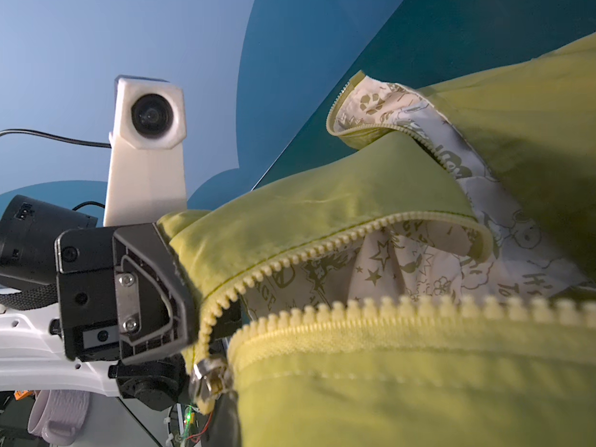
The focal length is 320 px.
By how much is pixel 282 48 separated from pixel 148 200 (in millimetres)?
489

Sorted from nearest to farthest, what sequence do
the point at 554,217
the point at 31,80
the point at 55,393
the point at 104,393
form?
the point at 554,217, the point at 104,393, the point at 31,80, the point at 55,393

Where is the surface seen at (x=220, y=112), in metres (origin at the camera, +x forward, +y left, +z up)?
(0.586, 0.146, 0.195)

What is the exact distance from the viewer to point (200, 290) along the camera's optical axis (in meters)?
0.111

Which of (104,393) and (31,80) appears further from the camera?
(31,80)

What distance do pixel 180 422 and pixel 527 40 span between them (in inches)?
24.30

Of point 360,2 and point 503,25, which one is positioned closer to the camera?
point 503,25

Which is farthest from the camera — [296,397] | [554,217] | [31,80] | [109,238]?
[31,80]

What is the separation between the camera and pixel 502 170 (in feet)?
0.967

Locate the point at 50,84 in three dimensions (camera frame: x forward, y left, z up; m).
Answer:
(0.440, 0.386, 0.205)

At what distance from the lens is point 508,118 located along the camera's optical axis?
1.005 ft

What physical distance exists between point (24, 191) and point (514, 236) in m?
0.680

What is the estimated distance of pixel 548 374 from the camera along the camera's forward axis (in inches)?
2.15

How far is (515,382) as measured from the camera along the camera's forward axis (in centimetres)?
5.4

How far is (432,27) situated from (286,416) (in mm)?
570

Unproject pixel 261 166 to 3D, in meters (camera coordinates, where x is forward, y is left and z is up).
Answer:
(0.659, 0.078, 0.110)

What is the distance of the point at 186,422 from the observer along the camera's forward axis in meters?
0.441

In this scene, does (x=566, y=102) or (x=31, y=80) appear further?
(x=31, y=80)

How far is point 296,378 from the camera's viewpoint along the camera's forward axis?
2.62 inches

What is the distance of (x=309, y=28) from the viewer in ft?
1.885

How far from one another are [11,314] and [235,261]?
27.1 centimetres

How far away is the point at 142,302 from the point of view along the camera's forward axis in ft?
0.490

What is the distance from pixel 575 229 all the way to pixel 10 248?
395 millimetres
